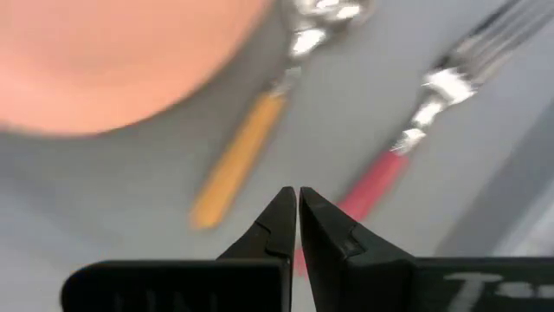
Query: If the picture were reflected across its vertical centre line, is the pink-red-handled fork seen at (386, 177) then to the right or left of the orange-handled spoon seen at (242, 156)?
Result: left
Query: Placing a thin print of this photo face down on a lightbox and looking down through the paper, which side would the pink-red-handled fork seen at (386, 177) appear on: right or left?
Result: left
